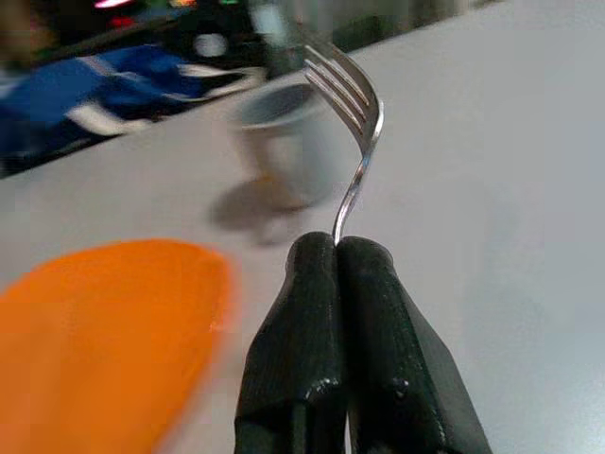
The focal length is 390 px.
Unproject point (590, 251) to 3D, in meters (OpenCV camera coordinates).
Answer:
(0.146, 0.012, 0.197)

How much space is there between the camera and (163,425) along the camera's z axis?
0.595 feet

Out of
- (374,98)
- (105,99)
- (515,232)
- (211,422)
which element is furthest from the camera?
(105,99)

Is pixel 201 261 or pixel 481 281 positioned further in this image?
pixel 201 261

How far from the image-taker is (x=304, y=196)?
0.947ft

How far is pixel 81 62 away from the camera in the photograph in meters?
0.677

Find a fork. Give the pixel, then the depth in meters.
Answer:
[352,113], 0.122 meters

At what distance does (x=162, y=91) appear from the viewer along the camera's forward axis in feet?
2.417

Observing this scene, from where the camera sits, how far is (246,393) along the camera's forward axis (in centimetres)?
6.2

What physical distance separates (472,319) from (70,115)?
28.35 inches

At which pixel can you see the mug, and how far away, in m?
(288, 142), 0.259 m

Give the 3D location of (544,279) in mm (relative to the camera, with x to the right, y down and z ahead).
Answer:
(120, 26, 192)

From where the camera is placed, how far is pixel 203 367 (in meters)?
0.200

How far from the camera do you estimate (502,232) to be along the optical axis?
8.84 inches

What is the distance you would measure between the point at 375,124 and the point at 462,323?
0.122 metres

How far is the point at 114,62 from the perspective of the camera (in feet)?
2.271

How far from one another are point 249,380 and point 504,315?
16.1cm

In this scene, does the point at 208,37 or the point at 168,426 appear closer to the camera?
the point at 168,426

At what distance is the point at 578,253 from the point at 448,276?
6.5 centimetres

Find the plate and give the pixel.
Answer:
(95,331)
